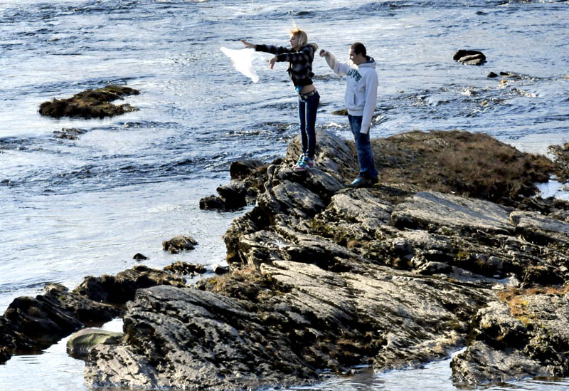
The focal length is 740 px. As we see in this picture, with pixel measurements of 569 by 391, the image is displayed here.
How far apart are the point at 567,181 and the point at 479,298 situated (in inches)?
434

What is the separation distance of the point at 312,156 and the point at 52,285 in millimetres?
6114

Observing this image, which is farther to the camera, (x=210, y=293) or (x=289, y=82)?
(x=289, y=82)

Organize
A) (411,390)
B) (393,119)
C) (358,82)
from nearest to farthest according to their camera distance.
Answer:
1. (411,390)
2. (358,82)
3. (393,119)

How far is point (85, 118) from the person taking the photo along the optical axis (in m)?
38.9

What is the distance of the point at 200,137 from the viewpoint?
3409cm

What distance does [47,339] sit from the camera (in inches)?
504

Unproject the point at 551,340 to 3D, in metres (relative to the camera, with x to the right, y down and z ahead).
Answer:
(3.50, 1.90, 9.62)

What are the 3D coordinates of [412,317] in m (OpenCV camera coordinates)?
(1.90, 1.81, 10.89)

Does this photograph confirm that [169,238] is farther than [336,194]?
Yes

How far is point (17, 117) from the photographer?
39.2 m

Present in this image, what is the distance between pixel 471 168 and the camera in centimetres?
2014

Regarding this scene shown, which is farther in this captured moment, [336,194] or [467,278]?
[336,194]

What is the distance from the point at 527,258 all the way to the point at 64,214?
1574 cm

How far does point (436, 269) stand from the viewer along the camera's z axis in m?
12.5

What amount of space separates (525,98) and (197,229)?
69.2 ft

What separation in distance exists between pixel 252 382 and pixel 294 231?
5275 mm

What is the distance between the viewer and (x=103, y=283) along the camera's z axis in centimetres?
1515

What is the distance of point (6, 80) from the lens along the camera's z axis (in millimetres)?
49562

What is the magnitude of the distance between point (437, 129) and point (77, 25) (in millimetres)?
49213

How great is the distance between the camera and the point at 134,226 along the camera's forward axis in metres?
21.4

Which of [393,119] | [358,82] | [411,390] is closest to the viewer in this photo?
[411,390]

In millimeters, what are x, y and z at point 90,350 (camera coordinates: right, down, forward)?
(-2899, 2319, 11000)
